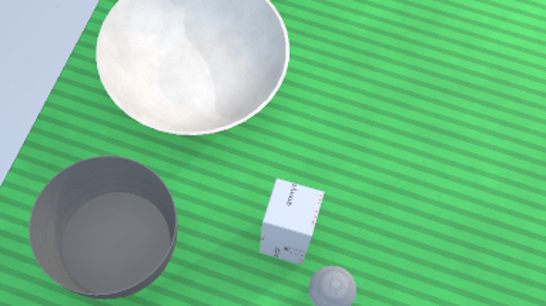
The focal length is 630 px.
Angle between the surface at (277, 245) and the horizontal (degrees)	90
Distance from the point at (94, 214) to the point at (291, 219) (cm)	18.9
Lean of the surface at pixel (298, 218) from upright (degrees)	90
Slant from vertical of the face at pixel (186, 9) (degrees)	45
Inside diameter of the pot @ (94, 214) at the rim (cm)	11.5
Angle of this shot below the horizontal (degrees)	65
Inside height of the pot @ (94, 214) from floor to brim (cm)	5.4
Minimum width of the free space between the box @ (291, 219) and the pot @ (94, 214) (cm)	6.8
